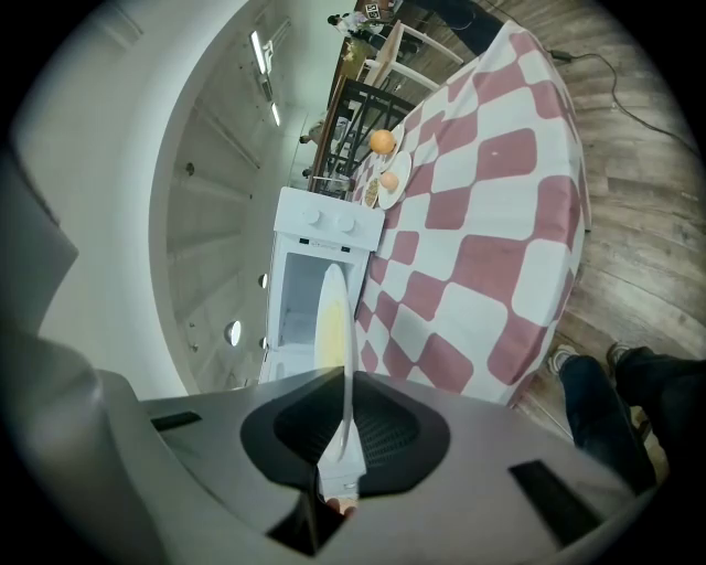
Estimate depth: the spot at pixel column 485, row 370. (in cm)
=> about 13.1 centimeters
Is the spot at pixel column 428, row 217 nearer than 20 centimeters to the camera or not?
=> no
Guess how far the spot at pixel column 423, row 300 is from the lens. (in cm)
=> about 24.3 centimeters
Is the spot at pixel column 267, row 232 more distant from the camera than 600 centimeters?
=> no
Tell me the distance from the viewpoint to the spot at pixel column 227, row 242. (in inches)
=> about 125.6 inches
